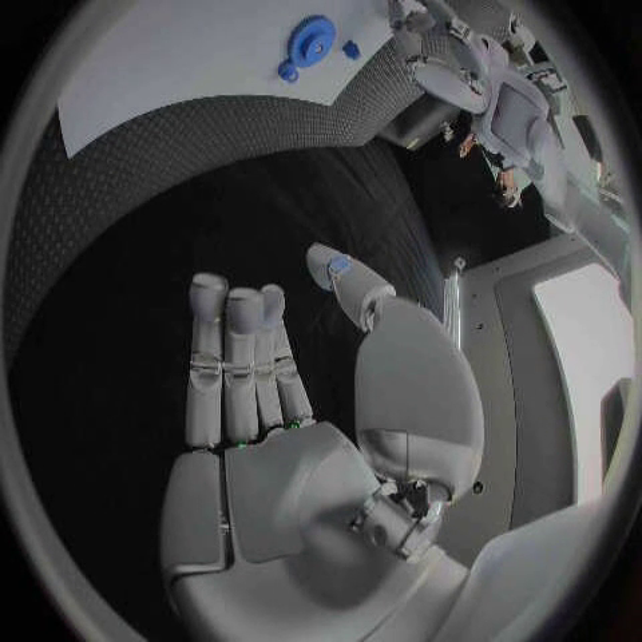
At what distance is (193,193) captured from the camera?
0.211 m

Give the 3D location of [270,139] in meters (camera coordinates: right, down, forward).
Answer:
(-0.081, -0.262, 0.259)

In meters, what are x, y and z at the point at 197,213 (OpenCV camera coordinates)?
(-0.178, -0.129, 0.219)

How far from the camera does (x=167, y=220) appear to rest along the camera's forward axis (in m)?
0.184

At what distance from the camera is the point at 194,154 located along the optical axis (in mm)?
166

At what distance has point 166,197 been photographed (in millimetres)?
179

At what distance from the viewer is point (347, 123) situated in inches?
14.49

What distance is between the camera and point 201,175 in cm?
21.5

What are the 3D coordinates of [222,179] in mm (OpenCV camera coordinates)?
(-159, -193, 250)

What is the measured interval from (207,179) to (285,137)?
164mm

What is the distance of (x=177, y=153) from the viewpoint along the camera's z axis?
0.142m

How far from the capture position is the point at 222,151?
0.203m

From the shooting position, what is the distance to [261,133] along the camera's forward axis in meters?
0.227
